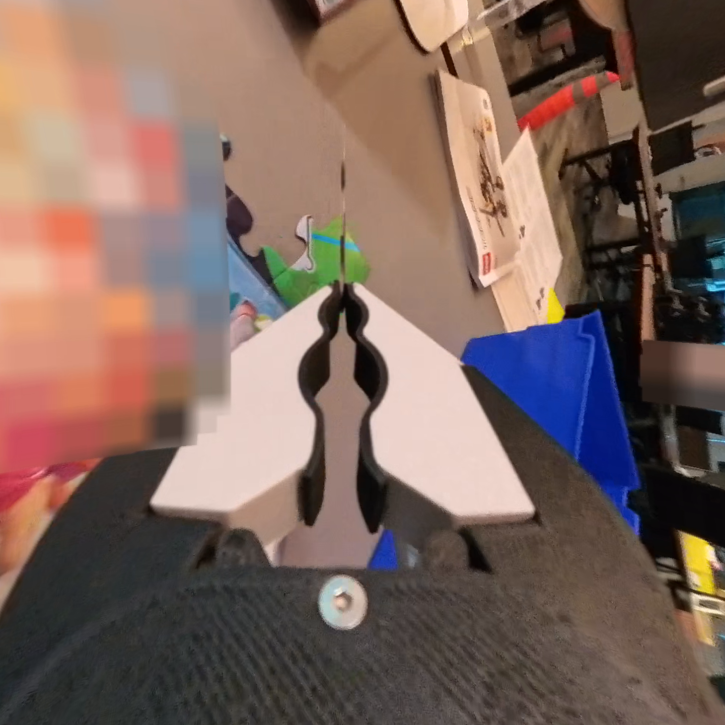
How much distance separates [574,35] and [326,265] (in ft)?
5.649

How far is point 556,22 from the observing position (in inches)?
68.13

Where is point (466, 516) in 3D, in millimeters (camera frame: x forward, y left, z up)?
(67, -16, -23)

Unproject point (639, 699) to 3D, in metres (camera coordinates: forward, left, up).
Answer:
(0.048, -0.029, -0.035)

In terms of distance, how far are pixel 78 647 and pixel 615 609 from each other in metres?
0.066

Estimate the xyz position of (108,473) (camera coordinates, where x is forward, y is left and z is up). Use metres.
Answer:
(0.070, 0.044, -0.018)

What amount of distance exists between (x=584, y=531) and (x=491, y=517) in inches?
0.54

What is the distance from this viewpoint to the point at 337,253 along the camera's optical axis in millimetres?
235

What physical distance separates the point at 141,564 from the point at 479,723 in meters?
0.046

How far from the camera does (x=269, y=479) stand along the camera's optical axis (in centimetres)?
7.0

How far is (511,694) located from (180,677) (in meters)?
0.035

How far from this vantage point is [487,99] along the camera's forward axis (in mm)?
420

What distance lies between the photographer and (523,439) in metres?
0.080

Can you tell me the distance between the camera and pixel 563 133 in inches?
156.56

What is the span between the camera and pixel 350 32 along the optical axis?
250mm

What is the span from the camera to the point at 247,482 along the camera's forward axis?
0.228ft

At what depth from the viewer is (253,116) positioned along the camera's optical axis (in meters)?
0.188

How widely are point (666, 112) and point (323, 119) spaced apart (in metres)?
0.253
